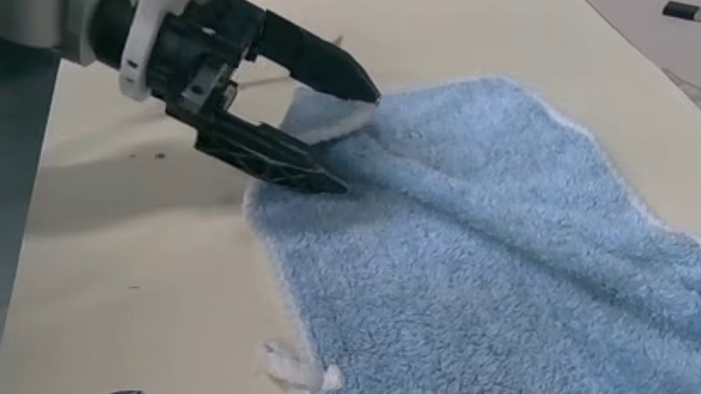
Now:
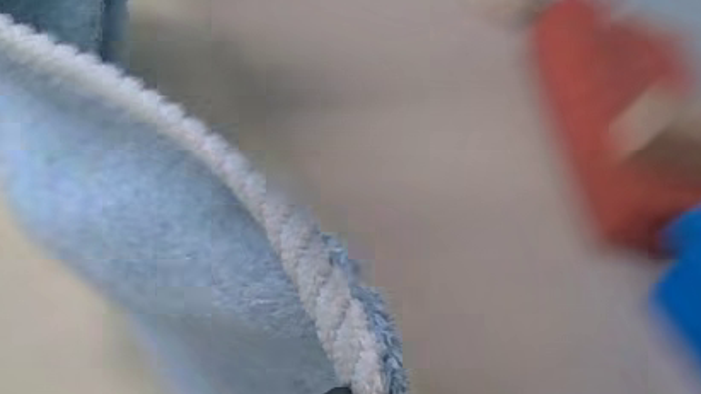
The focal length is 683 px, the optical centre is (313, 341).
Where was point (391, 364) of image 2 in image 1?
moved
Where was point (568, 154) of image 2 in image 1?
out of view
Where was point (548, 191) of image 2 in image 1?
out of view
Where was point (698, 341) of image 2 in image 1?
out of view
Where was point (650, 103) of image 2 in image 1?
out of view
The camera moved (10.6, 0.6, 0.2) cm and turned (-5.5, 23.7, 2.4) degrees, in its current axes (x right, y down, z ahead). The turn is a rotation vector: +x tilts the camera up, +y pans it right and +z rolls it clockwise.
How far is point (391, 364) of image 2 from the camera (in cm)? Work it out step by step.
In image 1: it moved, so can't triangulate
Depth by eye: about 9.4 cm
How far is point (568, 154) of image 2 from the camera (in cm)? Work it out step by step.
In image 1: out of view, so can't triangulate
Depth by eye: about 43.1 cm
